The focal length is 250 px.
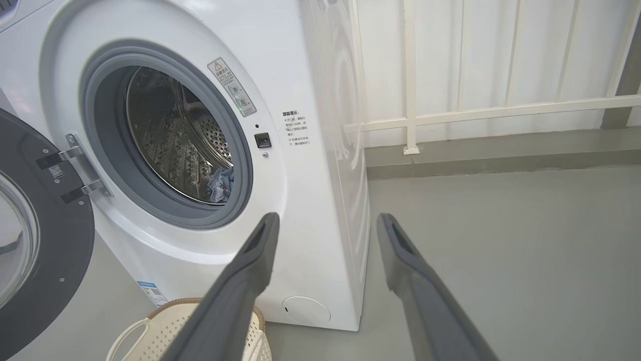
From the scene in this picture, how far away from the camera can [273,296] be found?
19.99 inches

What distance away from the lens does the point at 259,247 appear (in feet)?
0.26

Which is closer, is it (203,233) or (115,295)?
(203,233)

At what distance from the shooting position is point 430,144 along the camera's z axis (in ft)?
3.86

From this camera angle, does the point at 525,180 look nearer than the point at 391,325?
No

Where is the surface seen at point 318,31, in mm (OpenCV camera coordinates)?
(-1, -183, 298)

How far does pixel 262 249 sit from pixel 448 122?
1.17 meters

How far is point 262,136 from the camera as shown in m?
0.35

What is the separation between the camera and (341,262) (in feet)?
1.36

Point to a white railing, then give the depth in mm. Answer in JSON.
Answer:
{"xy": [410, 115], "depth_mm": 1049}

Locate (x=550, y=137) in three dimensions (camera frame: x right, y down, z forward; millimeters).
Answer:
(1013, -193, 1038)

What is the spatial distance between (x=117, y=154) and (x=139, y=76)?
0.15m

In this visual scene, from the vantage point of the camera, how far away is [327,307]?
19.05 inches

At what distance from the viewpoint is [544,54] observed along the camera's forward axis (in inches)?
34.43

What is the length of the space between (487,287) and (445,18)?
0.91 meters

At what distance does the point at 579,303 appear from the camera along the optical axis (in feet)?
1.60

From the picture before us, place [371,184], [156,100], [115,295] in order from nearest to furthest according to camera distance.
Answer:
[156,100]
[115,295]
[371,184]

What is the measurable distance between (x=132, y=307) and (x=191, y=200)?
1.510 feet
